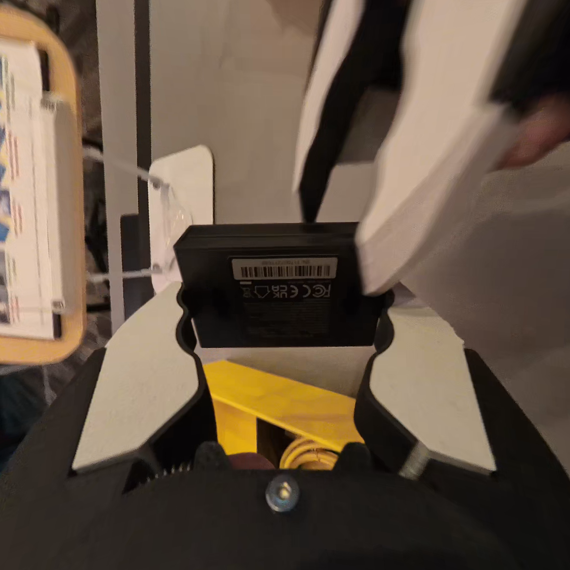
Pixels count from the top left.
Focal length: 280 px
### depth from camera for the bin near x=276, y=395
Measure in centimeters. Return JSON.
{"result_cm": 27.9}

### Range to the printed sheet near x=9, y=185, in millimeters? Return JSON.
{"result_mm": 283}

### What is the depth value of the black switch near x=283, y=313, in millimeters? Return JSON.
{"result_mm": 119}

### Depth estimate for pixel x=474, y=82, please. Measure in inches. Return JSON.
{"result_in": 2.4}

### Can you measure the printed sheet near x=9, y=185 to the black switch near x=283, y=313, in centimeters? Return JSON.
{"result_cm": 33.7}

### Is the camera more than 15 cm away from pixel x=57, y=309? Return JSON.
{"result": true}

